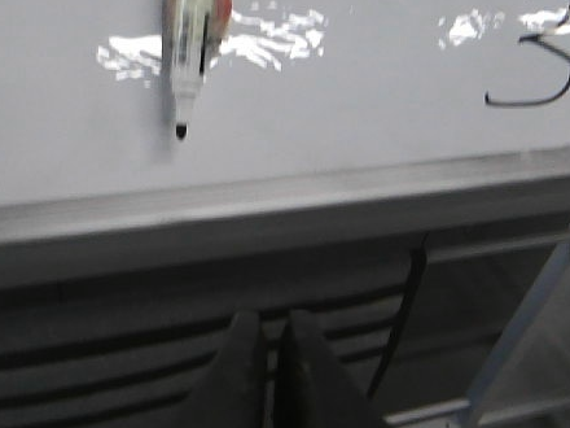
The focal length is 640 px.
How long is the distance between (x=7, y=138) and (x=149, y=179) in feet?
0.212

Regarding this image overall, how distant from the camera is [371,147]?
33.8 centimetres

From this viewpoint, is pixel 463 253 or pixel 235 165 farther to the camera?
pixel 463 253

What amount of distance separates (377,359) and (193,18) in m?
0.351

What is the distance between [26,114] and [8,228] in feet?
0.167

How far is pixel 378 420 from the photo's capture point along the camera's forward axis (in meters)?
0.081

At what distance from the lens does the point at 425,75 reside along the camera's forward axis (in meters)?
0.340

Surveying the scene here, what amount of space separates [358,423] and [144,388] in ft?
1.307

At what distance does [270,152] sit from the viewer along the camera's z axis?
1.053 ft

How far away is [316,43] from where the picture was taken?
12.51 inches

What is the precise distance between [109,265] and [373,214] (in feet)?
0.476

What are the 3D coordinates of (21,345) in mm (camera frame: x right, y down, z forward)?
(-158, 78, 388)

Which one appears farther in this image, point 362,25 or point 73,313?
point 73,313

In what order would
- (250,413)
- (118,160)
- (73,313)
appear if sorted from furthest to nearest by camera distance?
(73,313) → (118,160) → (250,413)

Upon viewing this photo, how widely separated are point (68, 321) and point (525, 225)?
0.328m

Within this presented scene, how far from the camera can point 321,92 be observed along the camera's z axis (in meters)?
0.324

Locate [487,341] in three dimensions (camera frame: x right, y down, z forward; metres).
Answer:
(0.193, 0.121, 0.623)

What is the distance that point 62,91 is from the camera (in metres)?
0.283

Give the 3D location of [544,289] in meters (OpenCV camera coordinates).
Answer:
(0.220, 0.064, 0.553)

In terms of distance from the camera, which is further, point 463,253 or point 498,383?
point 498,383

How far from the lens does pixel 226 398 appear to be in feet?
0.277

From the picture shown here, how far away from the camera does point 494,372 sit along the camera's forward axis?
645mm

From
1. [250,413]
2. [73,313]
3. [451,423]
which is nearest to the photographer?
[250,413]
